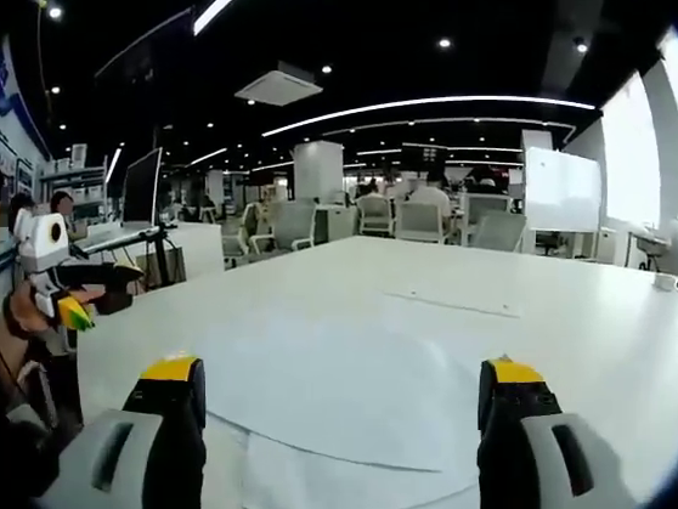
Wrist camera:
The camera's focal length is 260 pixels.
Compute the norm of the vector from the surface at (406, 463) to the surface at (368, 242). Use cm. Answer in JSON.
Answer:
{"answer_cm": 98.6}
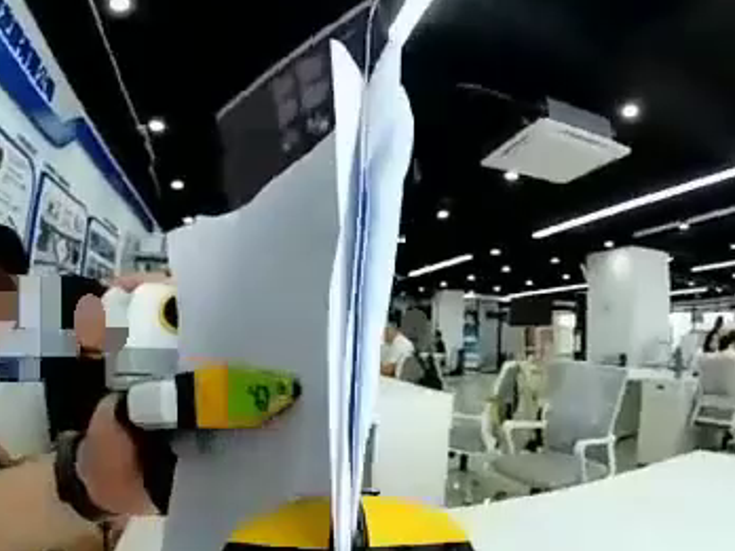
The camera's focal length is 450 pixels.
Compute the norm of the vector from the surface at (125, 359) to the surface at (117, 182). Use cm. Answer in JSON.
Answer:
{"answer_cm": 417.3}
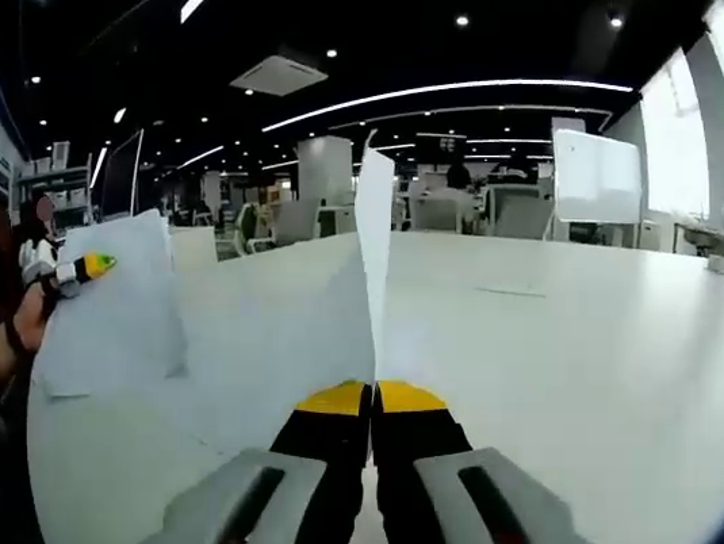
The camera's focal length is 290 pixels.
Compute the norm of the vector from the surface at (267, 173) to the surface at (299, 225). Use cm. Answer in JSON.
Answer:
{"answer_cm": 329.1}
